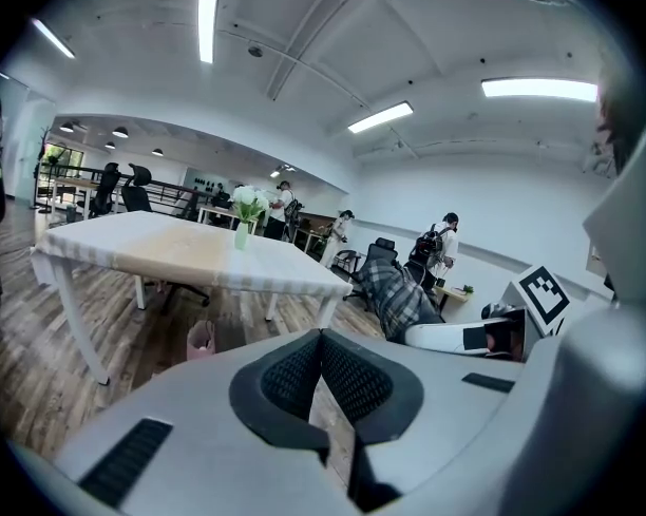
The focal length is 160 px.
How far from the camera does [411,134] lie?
7.985 feet

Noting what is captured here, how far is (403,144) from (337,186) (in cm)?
197.9

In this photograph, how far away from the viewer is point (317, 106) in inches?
100.31

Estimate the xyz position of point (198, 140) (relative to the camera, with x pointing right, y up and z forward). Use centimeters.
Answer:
(-340.3, 321.6, 307.1)

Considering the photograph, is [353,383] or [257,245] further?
[257,245]

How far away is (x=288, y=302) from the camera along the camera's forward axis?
6.455 feet

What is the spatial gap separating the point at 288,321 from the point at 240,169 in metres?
4.725

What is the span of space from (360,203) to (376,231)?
1.015m

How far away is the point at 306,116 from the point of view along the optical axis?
9.712 feet

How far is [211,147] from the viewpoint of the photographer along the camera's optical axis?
3.379 m

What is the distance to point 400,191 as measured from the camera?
3.302m

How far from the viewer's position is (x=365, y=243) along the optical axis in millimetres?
3981

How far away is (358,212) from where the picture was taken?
4230 mm

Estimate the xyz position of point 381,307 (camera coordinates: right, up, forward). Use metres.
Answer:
(0.069, -0.059, 0.179)

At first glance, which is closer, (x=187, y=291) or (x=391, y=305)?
(x=391, y=305)

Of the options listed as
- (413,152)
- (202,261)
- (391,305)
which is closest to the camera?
(391,305)

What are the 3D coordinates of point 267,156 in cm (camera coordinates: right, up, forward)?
(-123.6, 227.5, 309.1)

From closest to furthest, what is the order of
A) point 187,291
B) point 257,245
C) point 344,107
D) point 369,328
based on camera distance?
point 257,245 → point 187,291 → point 369,328 → point 344,107

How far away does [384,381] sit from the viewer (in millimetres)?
58

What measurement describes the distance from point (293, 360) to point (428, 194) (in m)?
3.746

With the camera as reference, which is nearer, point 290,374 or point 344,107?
point 290,374

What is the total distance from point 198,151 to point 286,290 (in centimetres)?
525.0

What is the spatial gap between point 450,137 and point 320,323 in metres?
3.624
